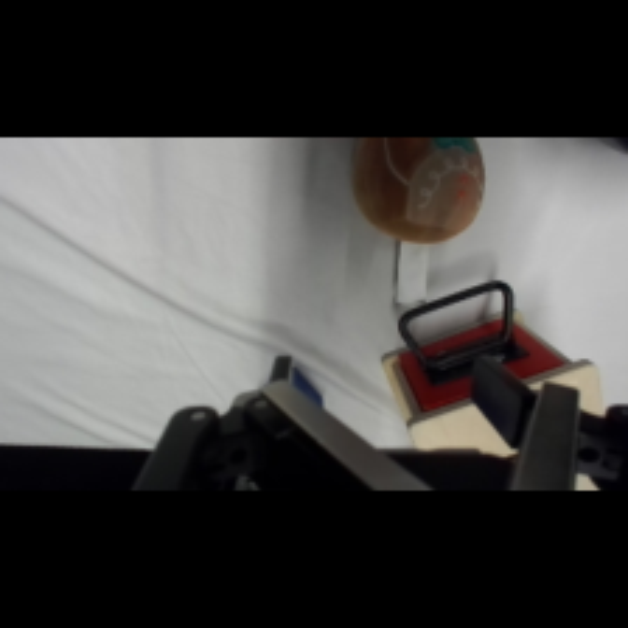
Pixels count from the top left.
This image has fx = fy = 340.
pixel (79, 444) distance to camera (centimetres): 42.1
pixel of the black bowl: No black bowl in view
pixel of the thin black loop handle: (455, 318)
